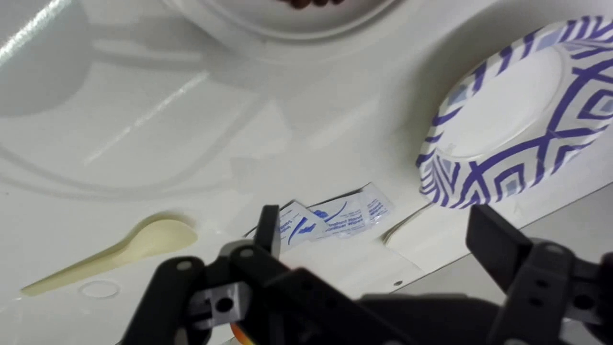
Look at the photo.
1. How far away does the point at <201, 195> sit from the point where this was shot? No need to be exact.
Depth: 24cm.
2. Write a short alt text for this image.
Black gripper fingers over a glossy white surface with tableware and small packets on it.
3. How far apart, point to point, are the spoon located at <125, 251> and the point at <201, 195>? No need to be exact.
It comes to 8cm.
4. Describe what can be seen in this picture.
A shiny white surface holds a purple-patterned white bowl, a pale yellow spoon, some blue-and-white packets and part of a white dish with dark reddish-brown items, with a black gripper in the foreground.
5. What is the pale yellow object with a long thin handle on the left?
It is a spoon.
